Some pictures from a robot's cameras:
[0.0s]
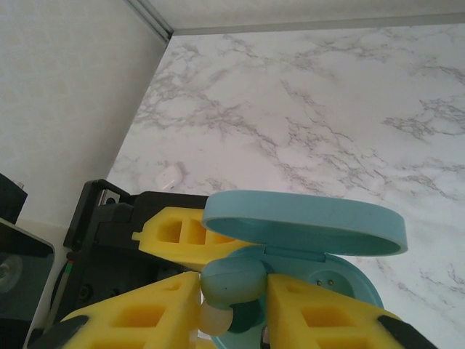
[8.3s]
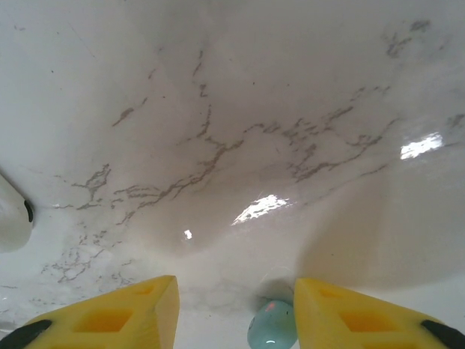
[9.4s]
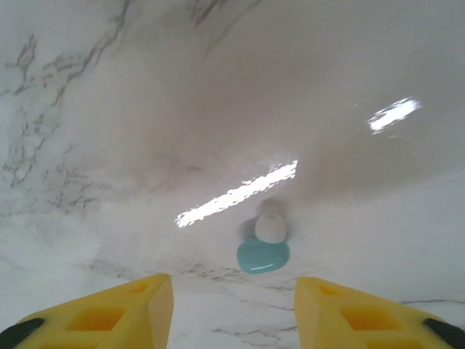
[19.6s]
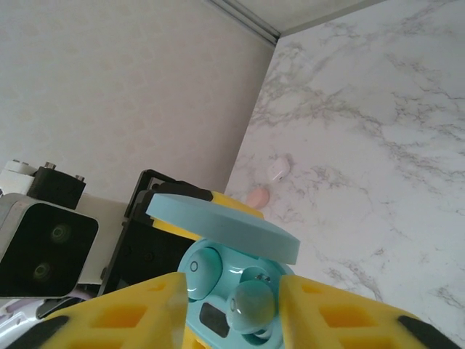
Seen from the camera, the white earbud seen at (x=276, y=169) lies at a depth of 632 millimeters.
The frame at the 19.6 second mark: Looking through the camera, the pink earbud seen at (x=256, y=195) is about 638 millimeters away.
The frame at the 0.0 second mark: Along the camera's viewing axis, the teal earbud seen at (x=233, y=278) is 91 millimeters out.
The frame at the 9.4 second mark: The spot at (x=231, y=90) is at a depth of 96 millimeters.
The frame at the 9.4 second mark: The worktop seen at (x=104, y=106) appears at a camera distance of 107 millimeters.
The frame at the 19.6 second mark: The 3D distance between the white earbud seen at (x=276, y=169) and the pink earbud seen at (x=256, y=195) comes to 73 millimeters.
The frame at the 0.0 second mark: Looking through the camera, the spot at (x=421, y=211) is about 364 millimeters away.
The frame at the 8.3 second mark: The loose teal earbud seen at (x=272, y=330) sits 96 millimeters from the camera.
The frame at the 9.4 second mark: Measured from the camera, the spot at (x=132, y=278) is 154 millimeters away.
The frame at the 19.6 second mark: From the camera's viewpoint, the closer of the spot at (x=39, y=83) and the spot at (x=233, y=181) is the spot at (x=39, y=83).
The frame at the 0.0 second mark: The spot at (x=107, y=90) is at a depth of 700 millimeters.
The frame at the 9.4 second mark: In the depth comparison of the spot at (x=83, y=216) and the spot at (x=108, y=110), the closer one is the spot at (x=108, y=110).
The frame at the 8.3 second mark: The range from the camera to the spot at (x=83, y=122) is 84 millimeters.
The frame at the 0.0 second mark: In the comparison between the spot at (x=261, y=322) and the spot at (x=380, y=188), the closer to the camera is the spot at (x=261, y=322).
